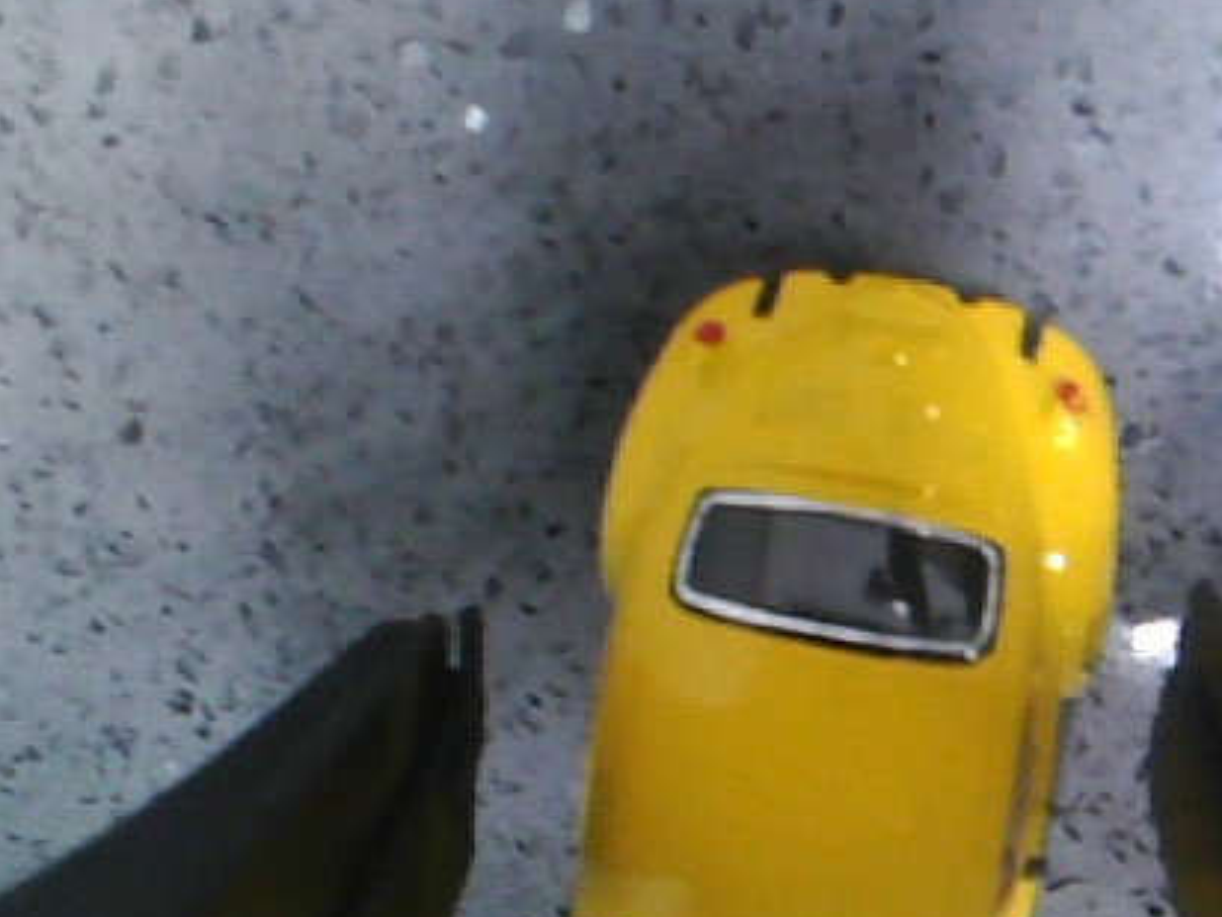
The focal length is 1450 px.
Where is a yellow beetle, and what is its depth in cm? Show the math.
Pixel: (861, 523)
Edge pixels: (601, 697), (1054, 755)
Span in pixels = sqrt((1054 - 601)^2 + (755 - 697)^2) = 457 px
Real span: about 3.8 cm
Distance = focal length * real span / span in pixels = 1450 * 3.8 / 457 = 12.1 cm
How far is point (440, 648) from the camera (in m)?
0.107
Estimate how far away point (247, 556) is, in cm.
16.4
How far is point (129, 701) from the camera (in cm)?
17.1
